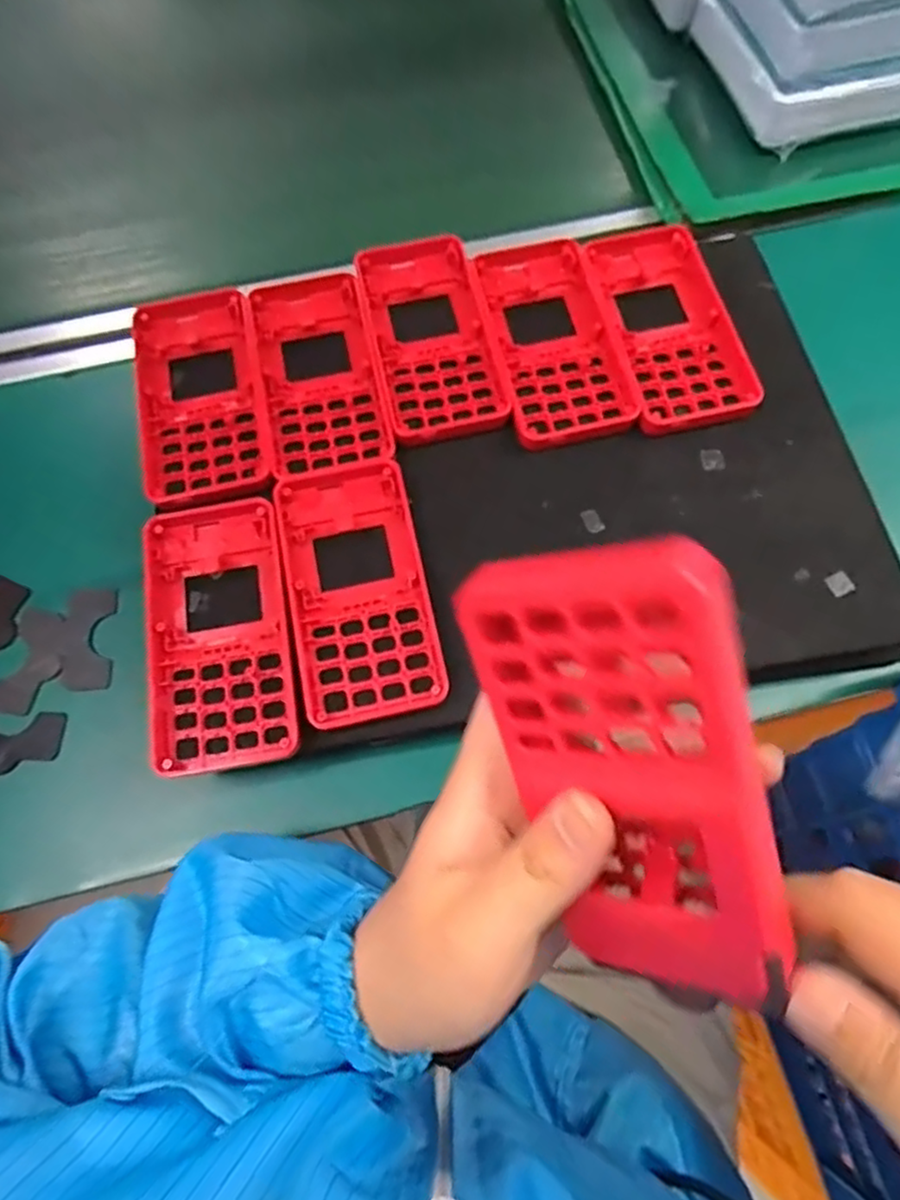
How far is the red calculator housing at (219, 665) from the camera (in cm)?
31.1
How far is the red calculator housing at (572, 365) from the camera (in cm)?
36.6
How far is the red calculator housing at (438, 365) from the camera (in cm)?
36.8
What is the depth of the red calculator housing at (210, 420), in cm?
35.8
